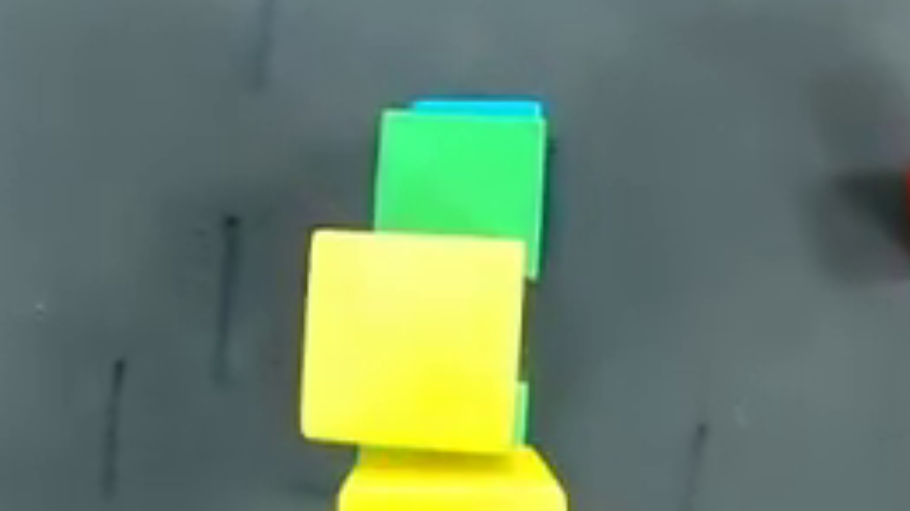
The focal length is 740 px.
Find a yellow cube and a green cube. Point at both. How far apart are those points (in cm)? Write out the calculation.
Yellow cube: pixel (411, 313), depth ~ 10.3 cm
Green cube: pixel (460, 173), depth ~ 13.3 cm
Difference in the image plane ~ 2.4 cm
Depth difference = 13.3 - 10.3 = 3.0 cm
Distance = sqrt(difference in the image plane**2 + depth difference**2) = sqrt(2.4**2 + 3.0**2) = 3.8 cm
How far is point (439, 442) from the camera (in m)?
0.101
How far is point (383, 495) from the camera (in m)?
0.097
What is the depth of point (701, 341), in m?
0.184
